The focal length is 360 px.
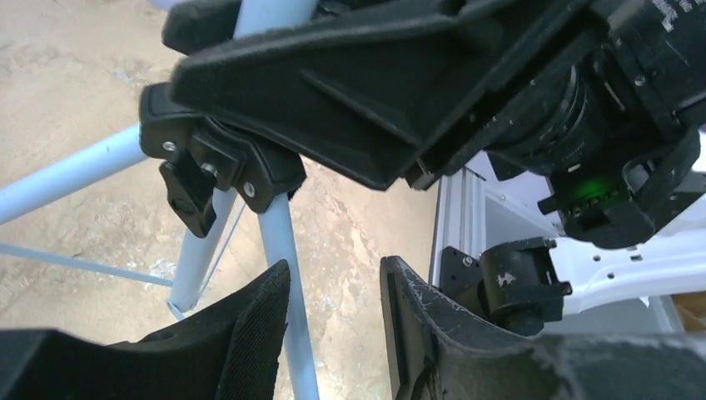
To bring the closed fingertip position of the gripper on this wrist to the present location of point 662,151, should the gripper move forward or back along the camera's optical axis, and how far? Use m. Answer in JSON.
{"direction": "forward", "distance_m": 0.033}

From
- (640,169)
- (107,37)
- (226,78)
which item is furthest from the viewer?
(107,37)

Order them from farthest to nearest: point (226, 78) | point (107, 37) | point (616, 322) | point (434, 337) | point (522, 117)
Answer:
1. point (616, 322)
2. point (107, 37)
3. point (522, 117)
4. point (226, 78)
5. point (434, 337)

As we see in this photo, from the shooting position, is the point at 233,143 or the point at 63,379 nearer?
the point at 63,379

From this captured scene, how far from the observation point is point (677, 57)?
144 mm

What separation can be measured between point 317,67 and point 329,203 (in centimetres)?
35.9

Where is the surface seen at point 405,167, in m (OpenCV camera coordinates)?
(0.017, -0.013, 0.131)

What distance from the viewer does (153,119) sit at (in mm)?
116

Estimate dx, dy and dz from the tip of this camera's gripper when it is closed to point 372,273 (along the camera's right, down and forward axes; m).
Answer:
(0.025, 0.060, 0.286)

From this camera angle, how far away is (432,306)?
9.1 centimetres

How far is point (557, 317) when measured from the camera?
339 mm

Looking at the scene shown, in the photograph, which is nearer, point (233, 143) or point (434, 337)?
point (434, 337)

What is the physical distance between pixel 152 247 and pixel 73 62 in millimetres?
243

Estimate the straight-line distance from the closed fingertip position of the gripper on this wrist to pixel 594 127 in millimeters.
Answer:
145

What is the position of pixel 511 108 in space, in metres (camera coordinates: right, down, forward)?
(0.053, -0.033, 0.123)

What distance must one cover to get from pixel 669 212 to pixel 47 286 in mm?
434

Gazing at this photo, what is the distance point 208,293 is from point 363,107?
0.284m

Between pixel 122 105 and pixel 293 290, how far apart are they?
36.6 centimetres

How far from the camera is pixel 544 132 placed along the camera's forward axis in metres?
0.156

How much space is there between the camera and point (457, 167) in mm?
140

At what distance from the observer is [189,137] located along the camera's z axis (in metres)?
0.122

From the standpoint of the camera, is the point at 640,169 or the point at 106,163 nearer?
the point at 106,163

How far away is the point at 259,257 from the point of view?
378mm

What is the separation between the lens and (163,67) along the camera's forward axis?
1.491 feet

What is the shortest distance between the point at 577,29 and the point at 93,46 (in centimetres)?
51.2

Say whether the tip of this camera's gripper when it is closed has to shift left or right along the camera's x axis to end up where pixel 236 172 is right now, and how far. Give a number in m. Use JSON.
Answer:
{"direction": "left", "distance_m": 0.035}

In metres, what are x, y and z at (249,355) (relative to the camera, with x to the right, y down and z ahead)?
(-0.027, 0.037, 0.087)
